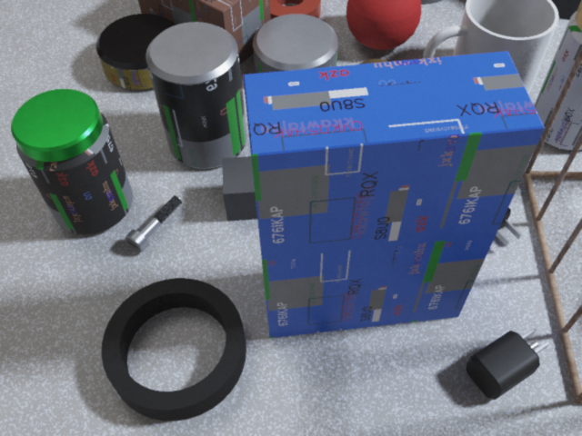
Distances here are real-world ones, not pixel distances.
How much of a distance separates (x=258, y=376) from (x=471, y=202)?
20.4cm

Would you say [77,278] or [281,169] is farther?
[77,278]

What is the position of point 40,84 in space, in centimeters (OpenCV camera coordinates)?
(-25.6, -13.7, 63.8)

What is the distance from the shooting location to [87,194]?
484mm

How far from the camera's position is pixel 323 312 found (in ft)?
1.467

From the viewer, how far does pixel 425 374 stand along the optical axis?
1.490 ft

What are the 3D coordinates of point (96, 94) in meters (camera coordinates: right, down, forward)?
(-0.195, -0.125, 0.629)

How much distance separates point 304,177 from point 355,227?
0.193 ft

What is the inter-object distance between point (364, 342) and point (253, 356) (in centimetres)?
8.4

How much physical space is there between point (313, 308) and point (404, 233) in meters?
0.100

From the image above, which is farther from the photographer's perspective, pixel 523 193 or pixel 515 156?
pixel 523 193

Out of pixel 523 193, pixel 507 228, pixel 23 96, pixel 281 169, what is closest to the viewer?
pixel 281 169

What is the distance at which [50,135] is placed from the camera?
1.469 feet

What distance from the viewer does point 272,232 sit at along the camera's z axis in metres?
0.357

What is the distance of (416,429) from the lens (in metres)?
0.432

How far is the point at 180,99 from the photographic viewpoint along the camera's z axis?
496 millimetres

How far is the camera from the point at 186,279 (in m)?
0.475
